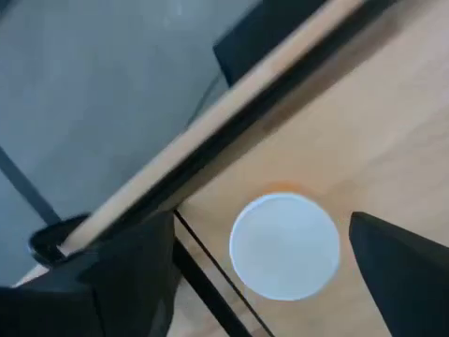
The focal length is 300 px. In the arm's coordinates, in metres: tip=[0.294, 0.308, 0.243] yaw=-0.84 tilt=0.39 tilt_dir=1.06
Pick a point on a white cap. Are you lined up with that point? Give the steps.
White cap: at (284, 245)
Going straight down, the gripper lands at: (265, 218)
Offset right in the picture ≈ 0.008 m
Offset up in the picture ≈ -0.011 m
Picture right, in the arm's axes = (cos(yaw), sin(yaw)) = (cos(-0.84), sin(-0.84)) = (0.667, -0.745)
Picture up, in the arm's axes = (-sin(yaw), cos(yaw)) = (0.745, 0.667)
Move = offset right × picture right + offset up × picture up = 0.008 × (0.667, -0.745) + (-0.011) × (0.745, 0.667) = (-0.003, -0.013) m
Target = tip + move = (0.294, 0.308) + (-0.003, -0.013) = (0.291, 0.295) m
Length of the move = √((-0.003)² + (-0.013)²) = 0.013 m
Lined up (within 0.02 m)? 0.013 < 0.02, so yes
